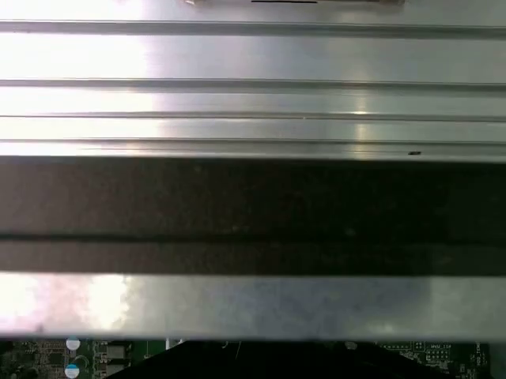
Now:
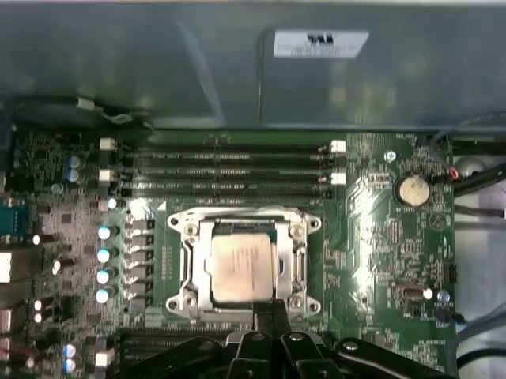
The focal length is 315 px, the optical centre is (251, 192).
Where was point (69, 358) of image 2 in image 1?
out of view
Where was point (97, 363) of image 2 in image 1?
out of view
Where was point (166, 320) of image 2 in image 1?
out of view
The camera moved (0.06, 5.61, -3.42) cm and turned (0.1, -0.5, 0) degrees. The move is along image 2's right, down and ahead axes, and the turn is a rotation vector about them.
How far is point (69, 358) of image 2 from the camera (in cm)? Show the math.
Same point in image 1: out of view, so can't triangulate
Estimated depth ≈ 20.5 cm
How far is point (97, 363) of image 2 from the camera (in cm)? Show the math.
Same point in image 1: out of view, so can't triangulate
Estimated depth ≈ 19.0 cm
